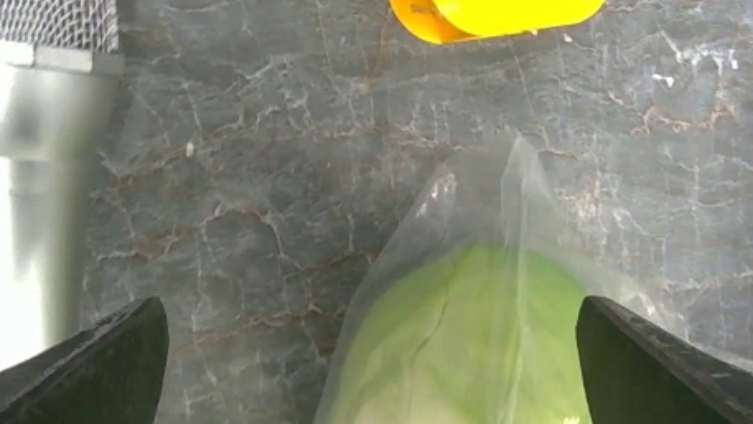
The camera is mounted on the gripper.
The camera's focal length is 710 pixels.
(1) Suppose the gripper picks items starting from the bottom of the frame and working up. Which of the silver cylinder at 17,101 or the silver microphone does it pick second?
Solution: the silver microphone
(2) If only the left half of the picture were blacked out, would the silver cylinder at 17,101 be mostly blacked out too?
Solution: yes
